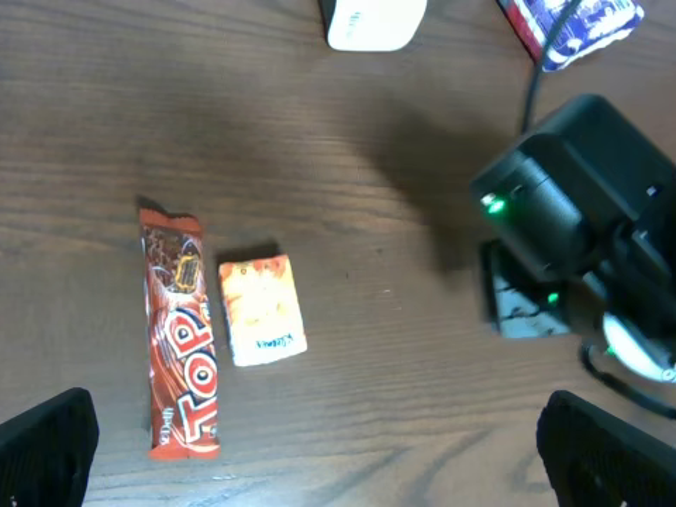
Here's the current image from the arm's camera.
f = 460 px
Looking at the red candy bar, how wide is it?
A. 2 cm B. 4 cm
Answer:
B.
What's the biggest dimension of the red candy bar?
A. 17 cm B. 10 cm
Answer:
A.
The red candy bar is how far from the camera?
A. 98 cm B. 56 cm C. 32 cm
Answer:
C.
